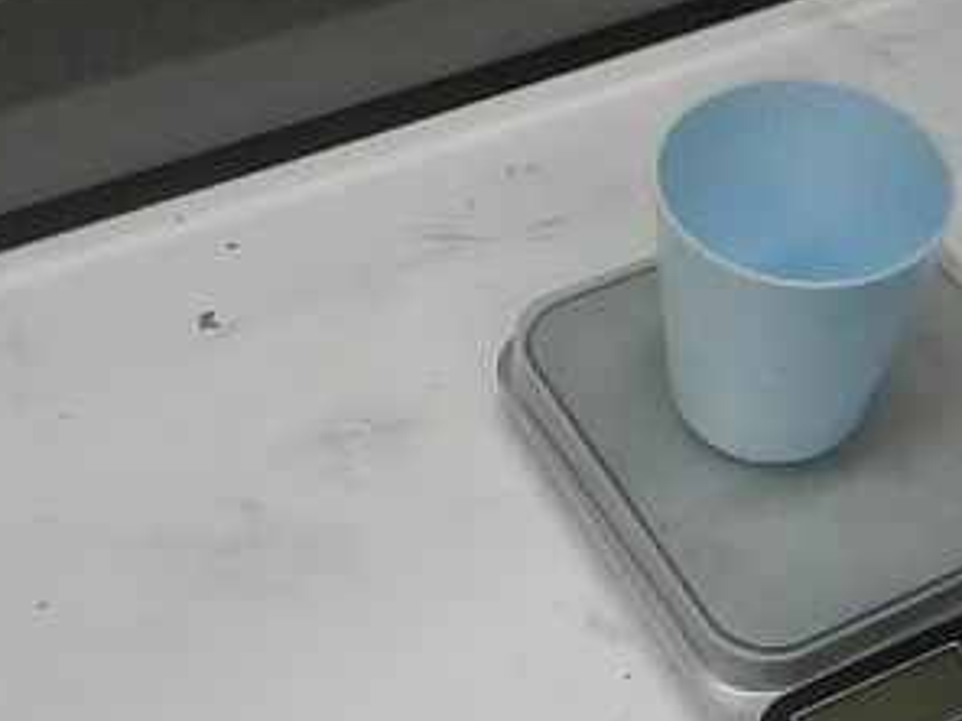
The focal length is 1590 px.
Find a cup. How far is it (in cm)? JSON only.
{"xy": [807, 196], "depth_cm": 43.2}
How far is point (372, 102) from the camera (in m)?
0.58
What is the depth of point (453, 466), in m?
0.49
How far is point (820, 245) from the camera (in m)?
0.44
